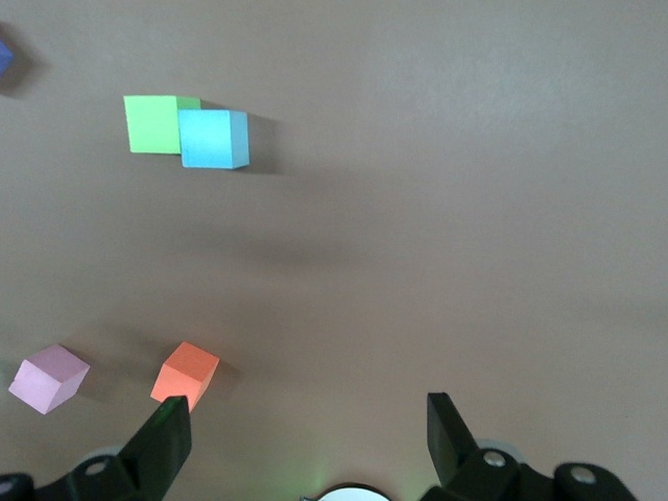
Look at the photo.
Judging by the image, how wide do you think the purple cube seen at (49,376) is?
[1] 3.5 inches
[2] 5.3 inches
[1]
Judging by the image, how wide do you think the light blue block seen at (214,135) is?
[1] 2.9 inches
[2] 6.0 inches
[1]
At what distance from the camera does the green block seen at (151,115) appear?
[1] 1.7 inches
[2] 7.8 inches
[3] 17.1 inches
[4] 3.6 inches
[3]
